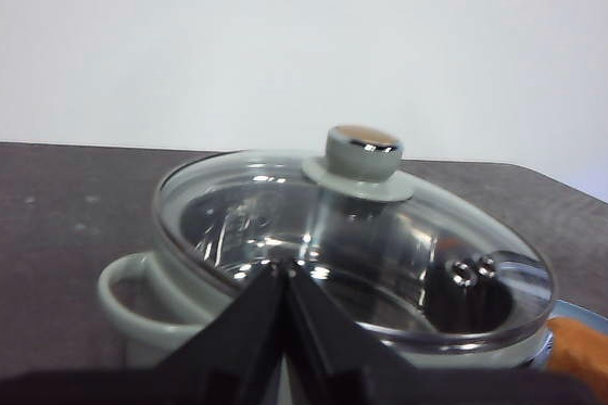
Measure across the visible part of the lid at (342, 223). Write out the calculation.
True span ≈ 24.2 cm
Endpoints: (175, 171), (553, 290)
Span in the image = √((553 - 175)² + (290 - 171)²) = 396 px
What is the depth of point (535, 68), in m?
1.052
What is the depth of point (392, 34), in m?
0.904
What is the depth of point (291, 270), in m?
0.120
